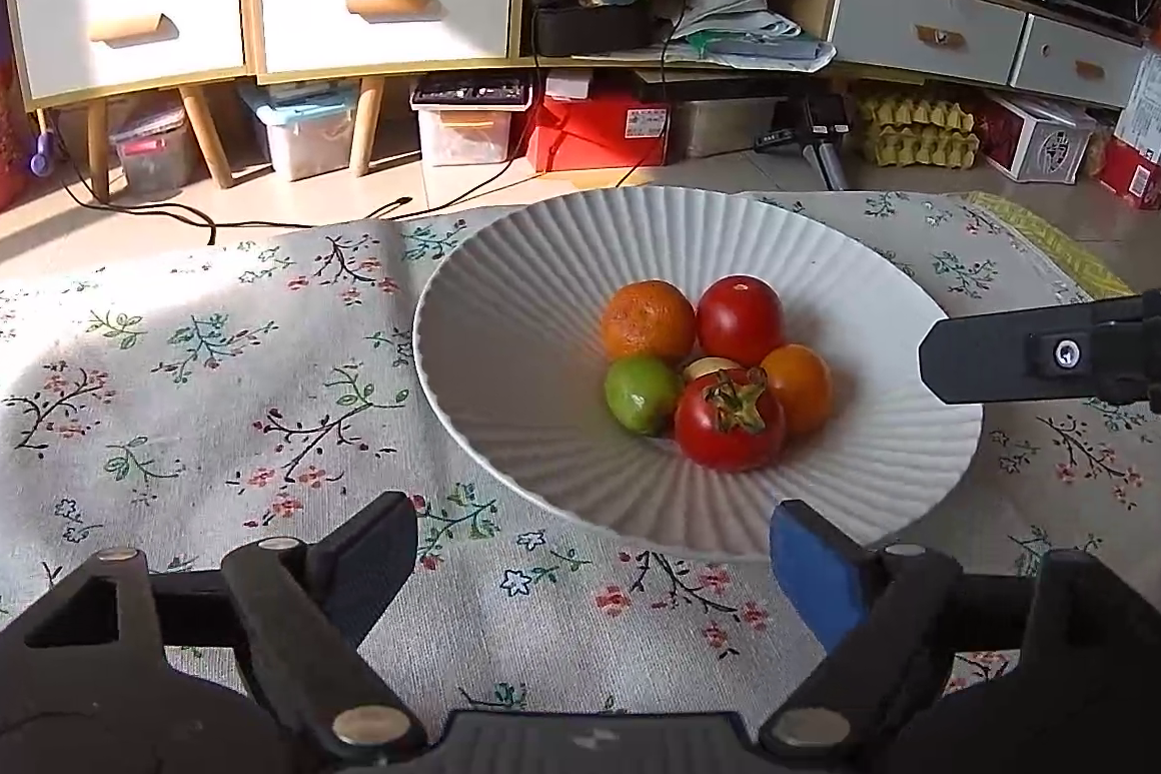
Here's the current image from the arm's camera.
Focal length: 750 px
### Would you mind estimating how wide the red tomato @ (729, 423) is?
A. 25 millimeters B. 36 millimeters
B

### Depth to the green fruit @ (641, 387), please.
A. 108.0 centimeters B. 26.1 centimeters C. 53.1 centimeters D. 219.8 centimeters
B

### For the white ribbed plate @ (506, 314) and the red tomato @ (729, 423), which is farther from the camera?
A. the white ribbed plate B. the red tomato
A

